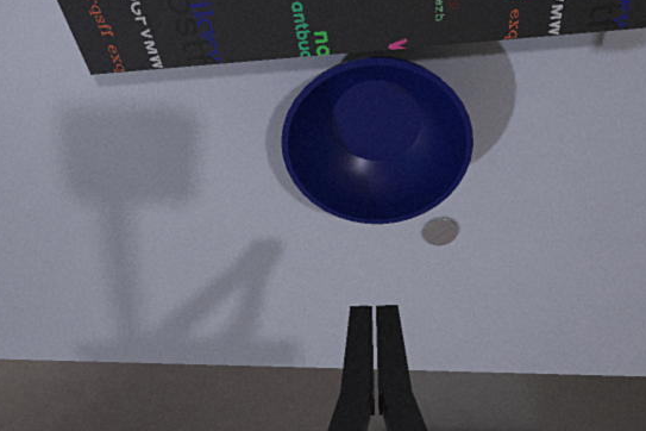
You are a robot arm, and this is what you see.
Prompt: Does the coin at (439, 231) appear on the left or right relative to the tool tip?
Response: right

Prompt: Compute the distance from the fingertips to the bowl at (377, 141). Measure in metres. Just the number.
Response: 0.131

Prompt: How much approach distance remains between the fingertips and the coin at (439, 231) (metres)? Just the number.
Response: 0.130

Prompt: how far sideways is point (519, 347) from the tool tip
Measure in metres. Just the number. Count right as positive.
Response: 0.114

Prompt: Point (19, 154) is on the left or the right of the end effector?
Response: left

